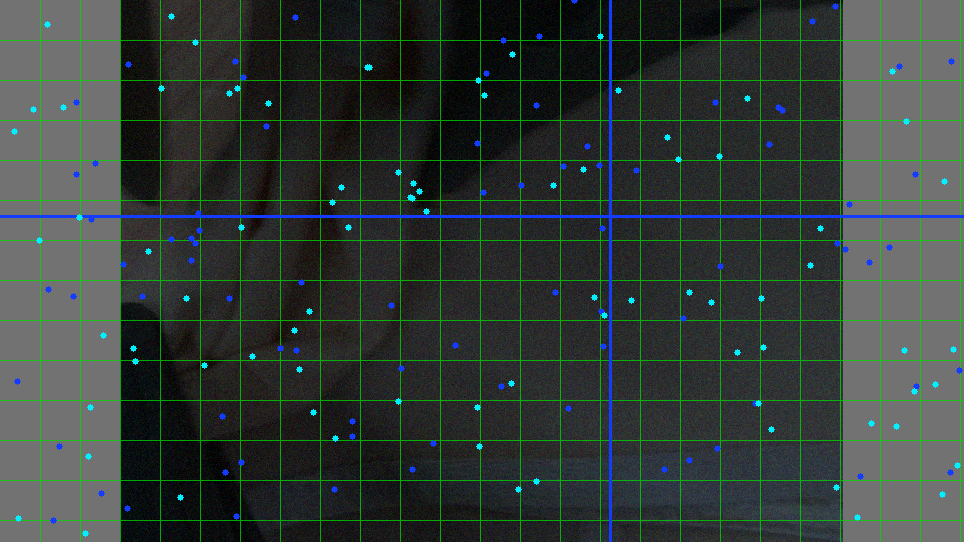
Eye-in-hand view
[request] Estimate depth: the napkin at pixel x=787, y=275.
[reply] 164 mm.
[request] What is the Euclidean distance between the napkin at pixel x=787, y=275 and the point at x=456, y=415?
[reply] 62 mm.
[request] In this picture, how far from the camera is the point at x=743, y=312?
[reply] 164 mm.
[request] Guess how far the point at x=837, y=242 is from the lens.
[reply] 164 mm.
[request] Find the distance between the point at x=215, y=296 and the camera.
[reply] 142 mm.
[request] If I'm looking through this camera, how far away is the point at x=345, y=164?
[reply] 144 mm.
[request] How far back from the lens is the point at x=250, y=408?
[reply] 143 mm.
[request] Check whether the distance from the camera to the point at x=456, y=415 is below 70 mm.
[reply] No.
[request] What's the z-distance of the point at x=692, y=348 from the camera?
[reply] 163 mm.
